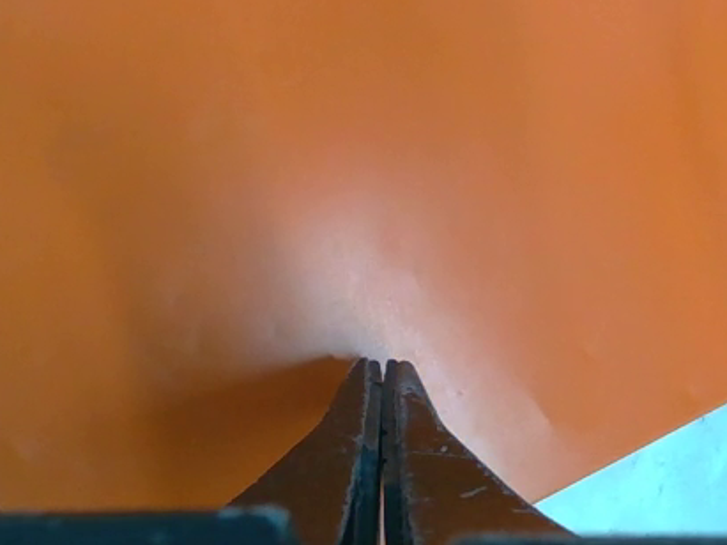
<question>Range to the point at (436, 246)? Use m. Tell me briefly.</question>
<answer>The point at (436, 246) sits about 0.158 m away.</answer>
<question>Find which of the point at (448, 482) and the point at (676, 82) lies farther from the camera. Tell me briefly.</question>
<answer>I'd go with the point at (676, 82).</answer>
<question>Which one is farther, camera-wise: the point at (294, 46) or the point at (466, 496)? Tell me briefly.</question>
<answer>The point at (294, 46) is more distant.</answer>
<question>What is the direct line distance between the point at (436, 246) and the point at (246, 122)? Use m. Tell me briefly.</question>
<answer>The distance is about 0.045 m.</answer>
<question>Find out if the point at (246, 122) is farther than 0.25 m from the camera
Answer yes or no.</question>
<answer>No</answer>
